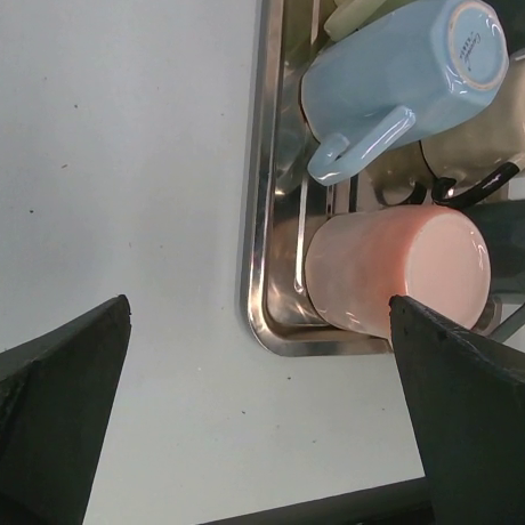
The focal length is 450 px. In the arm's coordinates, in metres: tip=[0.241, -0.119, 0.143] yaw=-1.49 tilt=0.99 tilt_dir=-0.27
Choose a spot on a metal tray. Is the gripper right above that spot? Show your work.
Metal tray: pixel (290, 206)
Where the gripper would land: (156, 289)
Gap right in the image: about 0.093 m
Gap up in the image: about 0.056 m
Image right, in the arm's axes = (cos(yaw), sin(yaw)) = (cos(-1.49), sin(-1.49)) = (0.081, -0.997)
Image up, in the arm's axes = (-sin(yaw), cos(yaw)) = (0.997, 0.081)
Move = gap right * image right + gap up * image up = 0.093 * (0.081, -0.997) + 0.056 * (0.997, 0.081) = (0.063, -0.088) m
New position = tip + move = (0.241, -0.119) + (0.063, -0.088) = (0.304, -0.207) m
Length of the move = sqrt(0.063^2 + (-0.088)^2) = 0.108 m
Lined up (within 0.02 m)? 0.108 >= 0.02, so no
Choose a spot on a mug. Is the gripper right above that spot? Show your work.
Mug: pixel (425, 67)
Where the gripper would land: (156, 289)
Gap right in the image: about 0.114 m
Gap up in the image: about 0.117 m
Image right, in the arm's axes = (cos(yaw), sin(yaw)) = (cos(-1.49), sin(-1.49)) = (0.081, -0.997)
Image up, in the arm's axes = (-sin(yaw), cos(yaw)) = (0.997, 0.081)
Move = gap right * image right + gap up * image up = 0.114 * (0.081, -0.997) + 0.117 * (0.997, 0.081) = (0.126, -0.104) m
New position = tip + move = (0.241, -0.119) + (0.126, -0.104) = (0.367, -0.223) m
Length of the move = sqrt(0.126^2 + (-0.104)^2) = 0.163 m
Lined up (within 0.02 m)? 0.163 >= 0.02, so no
